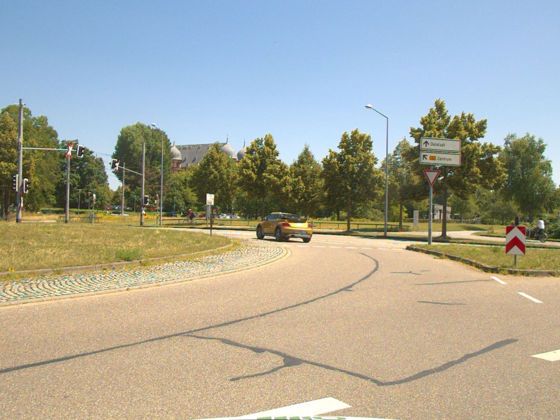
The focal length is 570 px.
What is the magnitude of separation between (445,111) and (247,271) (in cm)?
3594

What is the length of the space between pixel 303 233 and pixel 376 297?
18.1 m

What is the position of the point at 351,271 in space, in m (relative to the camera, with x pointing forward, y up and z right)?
(14.54, -1.49, 1.83)

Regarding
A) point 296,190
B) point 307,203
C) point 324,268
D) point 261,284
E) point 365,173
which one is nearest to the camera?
point 261,284

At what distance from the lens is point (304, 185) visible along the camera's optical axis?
57799 mm

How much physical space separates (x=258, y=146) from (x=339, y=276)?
46.5 meters

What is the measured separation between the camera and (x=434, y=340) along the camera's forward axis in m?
6.86

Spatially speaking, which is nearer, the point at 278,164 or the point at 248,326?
the point at 248,326

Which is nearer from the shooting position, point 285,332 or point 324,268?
point 285,332

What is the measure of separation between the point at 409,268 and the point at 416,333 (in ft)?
28.1

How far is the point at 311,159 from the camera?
213 ft

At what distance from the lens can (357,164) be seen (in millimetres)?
53886

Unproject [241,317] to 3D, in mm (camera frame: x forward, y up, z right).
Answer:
(7897, -1430, -538)

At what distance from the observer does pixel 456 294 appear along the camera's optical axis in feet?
35.3

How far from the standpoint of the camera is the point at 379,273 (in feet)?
46.3

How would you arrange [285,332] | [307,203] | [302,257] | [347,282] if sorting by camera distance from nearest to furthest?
1. [285,332]
2. [347,282]
3. [302,257]
4. [307,203]

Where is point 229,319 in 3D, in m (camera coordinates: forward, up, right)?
(7.69, -1.42, -0.69)

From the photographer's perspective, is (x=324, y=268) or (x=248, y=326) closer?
(x=248, y=326)

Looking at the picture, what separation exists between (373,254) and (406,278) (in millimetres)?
7387

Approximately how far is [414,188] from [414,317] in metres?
38.9

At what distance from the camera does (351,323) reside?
25.2 feet

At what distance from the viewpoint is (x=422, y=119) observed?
43513 mm

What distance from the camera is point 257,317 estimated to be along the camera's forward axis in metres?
7.87
